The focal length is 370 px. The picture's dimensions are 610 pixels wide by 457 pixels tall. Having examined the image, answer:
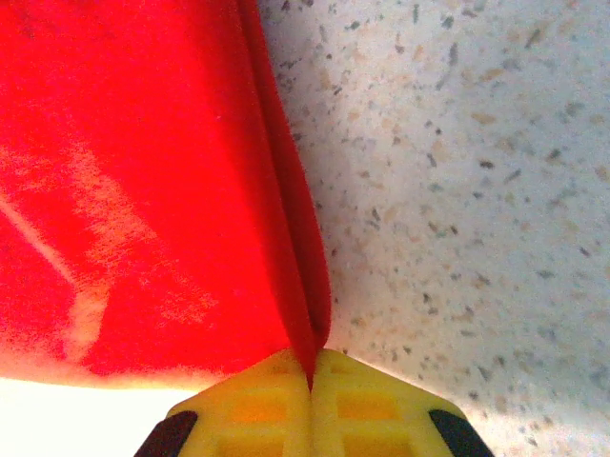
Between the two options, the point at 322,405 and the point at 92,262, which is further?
the point at 92,262

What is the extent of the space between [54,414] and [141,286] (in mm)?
151

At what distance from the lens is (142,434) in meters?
0.164

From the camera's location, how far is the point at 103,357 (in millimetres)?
136

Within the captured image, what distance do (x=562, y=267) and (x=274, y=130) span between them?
6.3cm

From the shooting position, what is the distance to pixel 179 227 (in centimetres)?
10.3

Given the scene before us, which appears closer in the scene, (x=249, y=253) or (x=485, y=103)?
(x=485, y=103)

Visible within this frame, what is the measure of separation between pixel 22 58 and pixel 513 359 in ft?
0.466

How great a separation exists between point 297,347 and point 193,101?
0.209 feet

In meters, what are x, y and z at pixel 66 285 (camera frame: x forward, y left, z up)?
(0.127, 0.082, -0.018)

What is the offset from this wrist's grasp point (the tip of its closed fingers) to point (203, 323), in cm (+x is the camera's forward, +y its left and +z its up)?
(1.9, 3.2, 0.7)

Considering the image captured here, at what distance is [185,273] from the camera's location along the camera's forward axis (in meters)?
0.108

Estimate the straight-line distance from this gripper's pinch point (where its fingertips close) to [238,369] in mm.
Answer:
31

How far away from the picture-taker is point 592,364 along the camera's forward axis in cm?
7.2

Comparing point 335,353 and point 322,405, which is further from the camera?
point 335,353

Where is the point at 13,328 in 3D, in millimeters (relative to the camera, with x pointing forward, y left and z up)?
(148, 118, -39)

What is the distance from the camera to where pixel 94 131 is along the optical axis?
0.101 meters

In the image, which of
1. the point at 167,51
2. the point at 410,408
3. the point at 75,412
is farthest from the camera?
the point at 75,412

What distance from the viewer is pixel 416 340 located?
8.8cm

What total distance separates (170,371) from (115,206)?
0.059 metres

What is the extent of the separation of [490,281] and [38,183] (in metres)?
0.128

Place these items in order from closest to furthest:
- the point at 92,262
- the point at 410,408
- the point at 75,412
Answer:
1. the point at 410,408
2. the point at 92,262
3. the point at 75,412

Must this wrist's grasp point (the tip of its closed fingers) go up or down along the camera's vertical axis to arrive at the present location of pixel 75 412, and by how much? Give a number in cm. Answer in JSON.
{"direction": "down", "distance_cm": 5.8}

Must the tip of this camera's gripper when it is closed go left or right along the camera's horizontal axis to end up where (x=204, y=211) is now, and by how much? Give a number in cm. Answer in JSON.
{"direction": "left", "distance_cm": 2.8}

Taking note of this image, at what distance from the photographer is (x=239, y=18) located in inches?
2.98

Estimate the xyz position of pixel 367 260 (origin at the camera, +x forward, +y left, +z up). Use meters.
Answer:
(0.087, -0.014, -0.007)

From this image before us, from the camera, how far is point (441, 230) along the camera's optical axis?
0.077 metres
